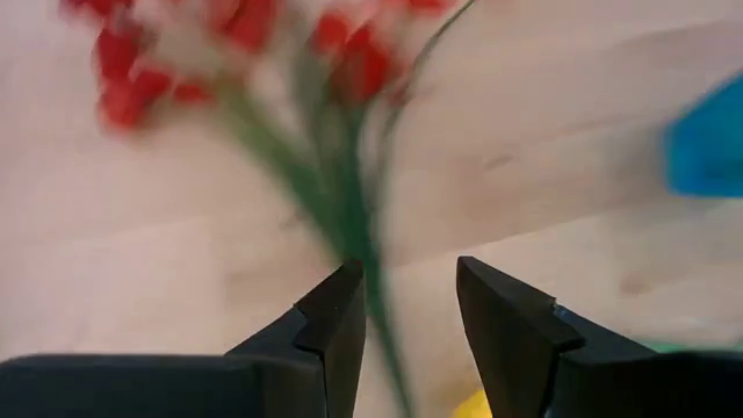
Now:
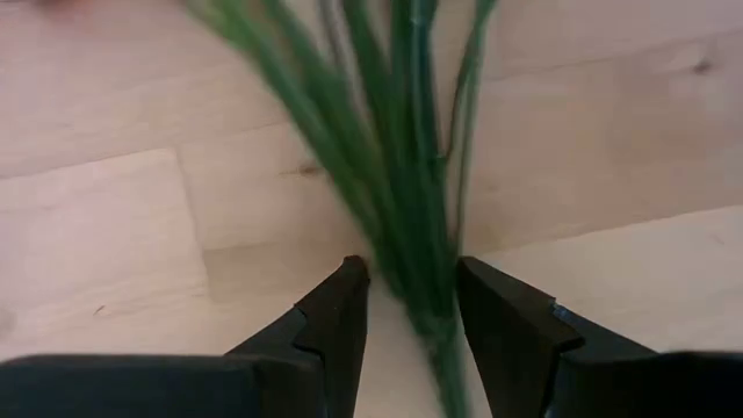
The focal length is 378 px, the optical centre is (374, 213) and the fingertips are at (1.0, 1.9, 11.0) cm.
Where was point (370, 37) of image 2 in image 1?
[328, 149]
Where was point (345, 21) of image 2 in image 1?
[313, 141]
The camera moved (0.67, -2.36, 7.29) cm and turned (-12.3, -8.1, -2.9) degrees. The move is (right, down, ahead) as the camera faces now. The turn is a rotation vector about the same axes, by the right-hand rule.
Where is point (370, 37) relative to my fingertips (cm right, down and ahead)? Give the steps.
Match in image 1: (328, 149)
Lens distortion: small, but there's too little parallax to triangulate reliably
Estimated depth: about 10.4 cm
Right of the camera = (x - centre x) * depth / focal length = (370 - 374) * 10.4 / 378 = -0.1 cm
Down from the camera = (y - centre y) * depth / focal length = (37 - 213) * 10.4 / 378 = -4.8 cm
From the fingertips = (right, down, depth) - fingertips = (-0.1, -4.8, 10.4) - (1.0, 1.9, 11.0) = (-1.1, -6.7, -0.6) cm
Would closing now pinch that exact spot? no
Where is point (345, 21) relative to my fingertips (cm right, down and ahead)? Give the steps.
Match in image 1: (313, 141)
Lens distortion: small
Corrected for the turn = (313, 141) rotated by (12.3, 8.1, 2.9) degrees = (371, 51)
Shift in y = 51 - 21 = 30 px
Pixels from centre = 51 - 213 = -162 px
Depth = (focal length * move down - pixels from centre * move ahead) / shift = (378 * (-2.36) - (-162) * 7.29) / 30 = (-892.08 - (-1180.98)) / 30 = 288.9 / 30 = 9.6 cm
Right of the camera = (x - centre x) * depth / focal length = (345 - 374) * 9.6 / 378 = -0.7 cm
Down from the camera = (y - centre y) * depth / focal length = (21 - 213) * 9.6 / 378 = -4.9 cm
From the fingertips = (right, down, depth) - fingertips = (-0.7, -4.9, 9.6) - (1.0, 1.9, 11.0) = (-1.7, -6.8, -1.4) cm
Would closing now pinch that exact spot? no
